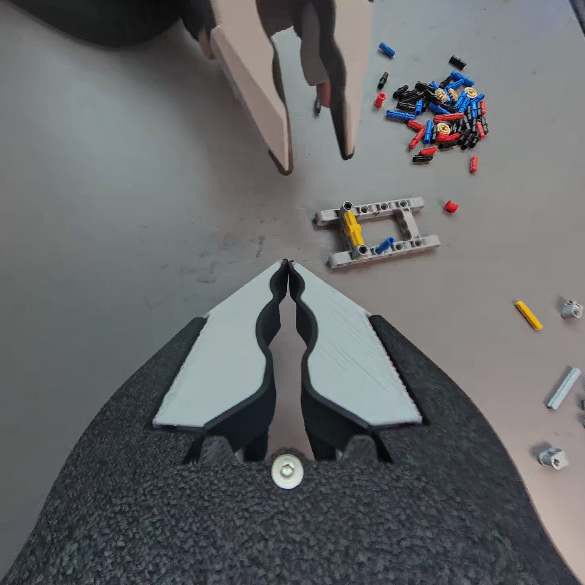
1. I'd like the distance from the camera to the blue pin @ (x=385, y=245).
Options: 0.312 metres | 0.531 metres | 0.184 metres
0.184 metres
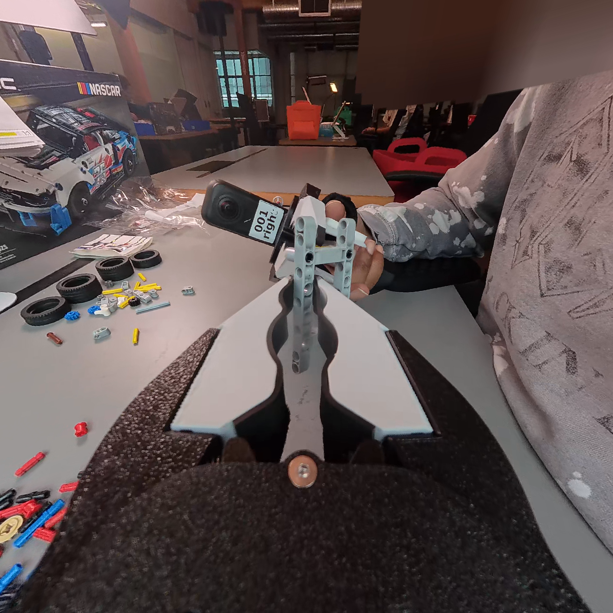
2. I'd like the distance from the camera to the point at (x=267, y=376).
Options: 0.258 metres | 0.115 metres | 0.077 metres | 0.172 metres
0.077 metres
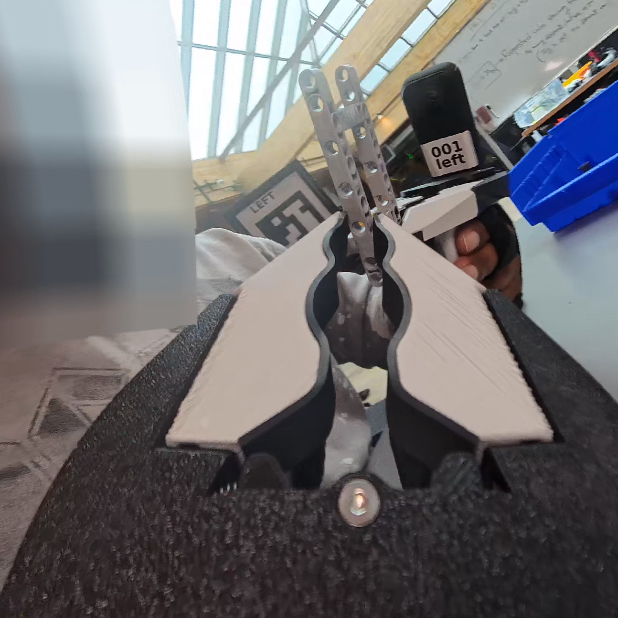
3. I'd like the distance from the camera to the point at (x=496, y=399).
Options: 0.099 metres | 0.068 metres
0.068 metres
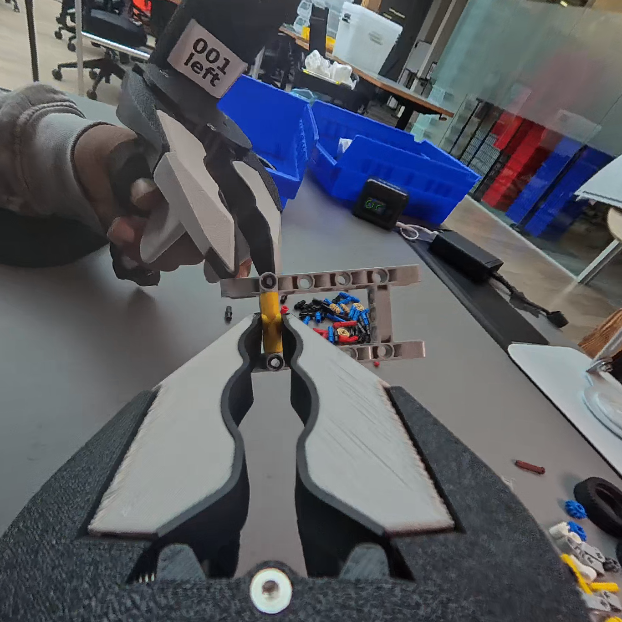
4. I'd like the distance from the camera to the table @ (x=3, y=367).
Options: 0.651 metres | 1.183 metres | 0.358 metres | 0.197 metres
0.197 metres
